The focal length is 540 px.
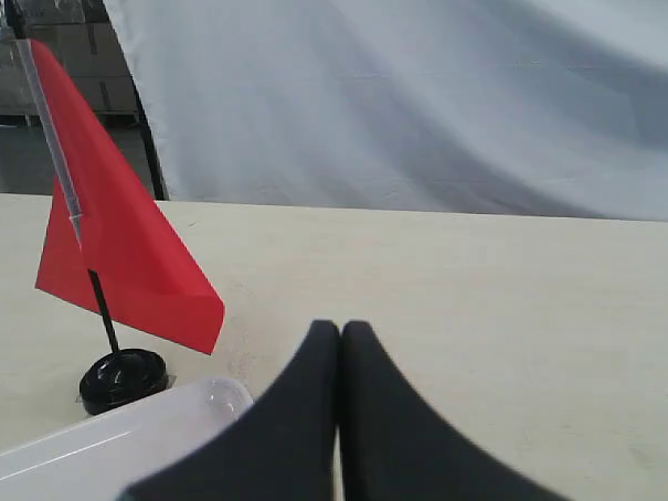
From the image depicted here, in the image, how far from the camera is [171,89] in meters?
1.39

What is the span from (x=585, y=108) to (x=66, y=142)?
1122 millimetres

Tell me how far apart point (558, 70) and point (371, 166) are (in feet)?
1.48

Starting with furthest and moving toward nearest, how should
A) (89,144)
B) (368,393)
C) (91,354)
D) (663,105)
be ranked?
(663,105), (91,354), (89,144), (368,393)

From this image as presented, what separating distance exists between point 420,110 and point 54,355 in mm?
950

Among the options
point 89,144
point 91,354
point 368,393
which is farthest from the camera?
point 91,354

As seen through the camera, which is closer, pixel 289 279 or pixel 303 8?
pixel 289 279

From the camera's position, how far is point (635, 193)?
122.5 cm

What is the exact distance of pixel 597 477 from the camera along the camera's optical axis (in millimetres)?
353

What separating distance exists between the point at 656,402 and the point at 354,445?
1.331 feet

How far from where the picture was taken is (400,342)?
48.2 cm

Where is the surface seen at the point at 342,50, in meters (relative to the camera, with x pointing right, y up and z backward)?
(0.020, 0.448, -1.200)

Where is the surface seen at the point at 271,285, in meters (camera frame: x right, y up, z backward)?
(-0.067, -0.037, -0.579)

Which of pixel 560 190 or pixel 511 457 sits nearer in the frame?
pixel 511 457

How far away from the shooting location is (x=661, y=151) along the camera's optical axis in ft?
3.86

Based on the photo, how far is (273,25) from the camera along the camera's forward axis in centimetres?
121.5

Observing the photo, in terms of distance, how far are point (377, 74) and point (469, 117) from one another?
0.750ft

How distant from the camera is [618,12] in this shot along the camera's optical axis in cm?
107.2

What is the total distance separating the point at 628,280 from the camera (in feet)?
1.80

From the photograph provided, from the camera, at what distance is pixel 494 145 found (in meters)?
1.23

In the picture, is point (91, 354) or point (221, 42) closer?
point (91, 354)

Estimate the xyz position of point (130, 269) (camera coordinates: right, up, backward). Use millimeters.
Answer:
(-126, -12, -338)

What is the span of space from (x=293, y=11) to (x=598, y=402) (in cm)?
104.4
